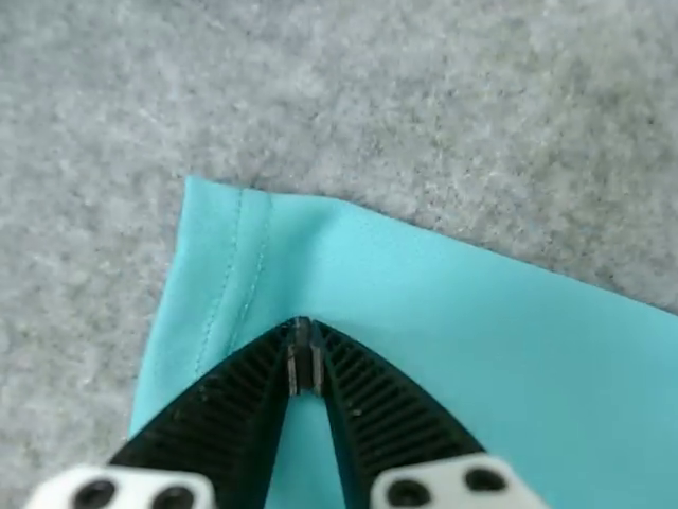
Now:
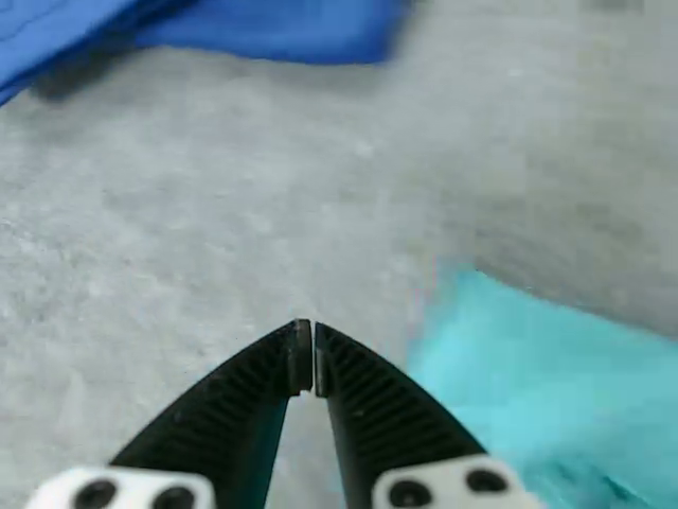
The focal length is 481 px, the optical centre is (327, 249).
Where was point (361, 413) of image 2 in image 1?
on the gripper
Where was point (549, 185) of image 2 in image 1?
[591, 120]
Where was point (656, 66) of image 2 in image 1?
out of view
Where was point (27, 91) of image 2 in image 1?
out of view
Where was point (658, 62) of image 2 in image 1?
out of view
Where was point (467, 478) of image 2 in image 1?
on the gripper
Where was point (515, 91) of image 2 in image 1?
out of view
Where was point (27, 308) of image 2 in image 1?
out of view
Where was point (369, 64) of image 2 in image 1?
out of view
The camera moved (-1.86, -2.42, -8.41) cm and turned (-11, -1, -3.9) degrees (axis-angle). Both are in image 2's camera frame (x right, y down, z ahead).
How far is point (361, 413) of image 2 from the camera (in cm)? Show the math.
Match in image 1: it moves with the camera, so can't triangulate
Depth by eye ≈ 9.3 cm
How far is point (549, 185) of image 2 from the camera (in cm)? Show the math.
Match in image 1: (591, 120)
Lens distortion: small
Without the rotation = (591, 120) rotated by (11, 1, 3.9) degrees = (634, 33)
Disparity in y = 33 − 185 = -152 px
Pixels from centre = 33 − 249 = -216 px
Depth = (focal length × move down − pixels from centre × move ahead) ÷ disparity = (481 × (-2.42) − (-216) × (-8.41)) ÷ (-152) = (-1164.02 − 1816.56) ÷ (-152) = -2980.58 ÷ (-152) = 19.6 cm
